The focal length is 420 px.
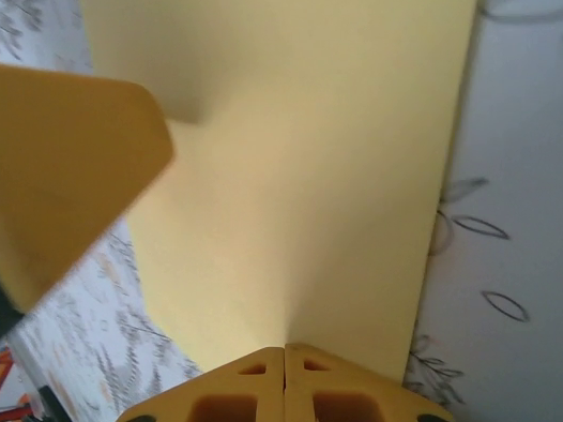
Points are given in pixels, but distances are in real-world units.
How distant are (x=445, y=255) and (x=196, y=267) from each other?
2.82 inches

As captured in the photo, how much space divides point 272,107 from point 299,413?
5.1cm

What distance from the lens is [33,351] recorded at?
0.442 meters

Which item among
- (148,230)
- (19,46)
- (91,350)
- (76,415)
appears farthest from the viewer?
(76,415)

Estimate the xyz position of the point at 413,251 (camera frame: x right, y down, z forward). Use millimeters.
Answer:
(20, 6, 64)

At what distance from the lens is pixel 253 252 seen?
0.304 ft

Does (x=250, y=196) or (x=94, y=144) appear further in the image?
(x=250, y=196)

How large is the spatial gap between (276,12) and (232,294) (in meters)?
0.065

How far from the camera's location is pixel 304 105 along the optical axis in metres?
0.070

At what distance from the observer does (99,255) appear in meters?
0.176

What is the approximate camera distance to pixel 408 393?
70 mm

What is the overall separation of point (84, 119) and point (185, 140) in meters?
0.036

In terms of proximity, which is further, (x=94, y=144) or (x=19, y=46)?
(x=19, y=46)

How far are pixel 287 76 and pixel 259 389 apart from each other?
5.3 centimetres

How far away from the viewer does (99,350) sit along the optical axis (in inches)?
9.12

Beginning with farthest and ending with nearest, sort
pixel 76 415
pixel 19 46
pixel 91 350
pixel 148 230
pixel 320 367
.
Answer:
pixel 76 415
pixel 91 350
pixel 19 46
pixel 148 230
pixel 320 367

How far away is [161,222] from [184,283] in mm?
19

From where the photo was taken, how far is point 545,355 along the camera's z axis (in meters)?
0.054

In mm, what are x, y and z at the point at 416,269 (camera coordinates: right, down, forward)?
(21, 9, 65)

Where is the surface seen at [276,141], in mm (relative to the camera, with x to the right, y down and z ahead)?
(-1, -13, 77)

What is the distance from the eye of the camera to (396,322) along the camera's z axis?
7.0cm

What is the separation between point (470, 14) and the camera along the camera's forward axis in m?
0.048
